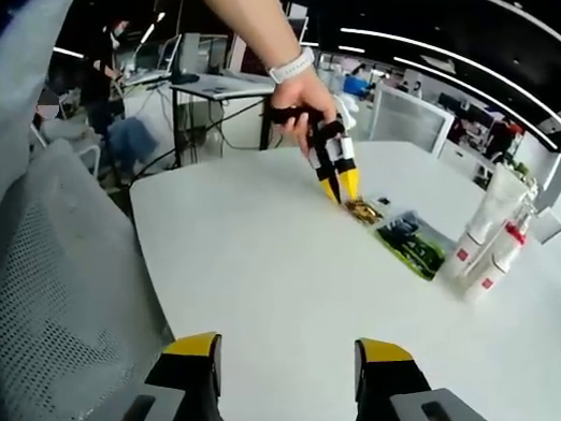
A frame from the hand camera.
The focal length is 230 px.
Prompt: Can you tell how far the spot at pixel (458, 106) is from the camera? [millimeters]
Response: Close to 3415 mm.

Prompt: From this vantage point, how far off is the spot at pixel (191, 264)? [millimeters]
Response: Somewhere near 235 mm.

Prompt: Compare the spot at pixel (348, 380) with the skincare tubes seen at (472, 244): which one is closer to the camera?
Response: The spot at pixel (348, 380) is nearer the lens.

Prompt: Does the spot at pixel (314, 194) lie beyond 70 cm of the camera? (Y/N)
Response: N.

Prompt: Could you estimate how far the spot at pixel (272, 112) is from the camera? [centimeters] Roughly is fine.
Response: Roughly 33 cm.

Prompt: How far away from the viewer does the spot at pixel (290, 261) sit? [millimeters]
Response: Somewhere near 260 mm.

